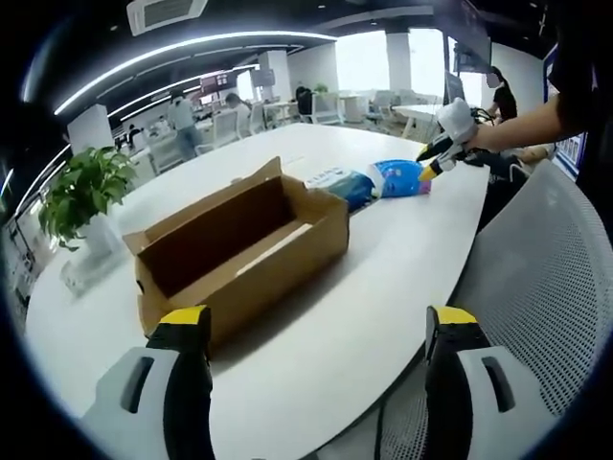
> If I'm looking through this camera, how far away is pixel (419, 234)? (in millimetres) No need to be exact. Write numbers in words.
three hundred twenty-eight millimetres
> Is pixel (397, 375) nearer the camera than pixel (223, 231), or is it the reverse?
pixel (397, 375)
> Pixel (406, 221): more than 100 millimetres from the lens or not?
yes
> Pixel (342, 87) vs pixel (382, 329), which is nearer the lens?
pixel (382, 329)
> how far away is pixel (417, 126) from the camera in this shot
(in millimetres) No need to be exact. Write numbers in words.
two thousand three millimetres
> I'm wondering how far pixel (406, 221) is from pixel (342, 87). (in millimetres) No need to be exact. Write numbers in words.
five thousand eight hundred ninety-five millimetres
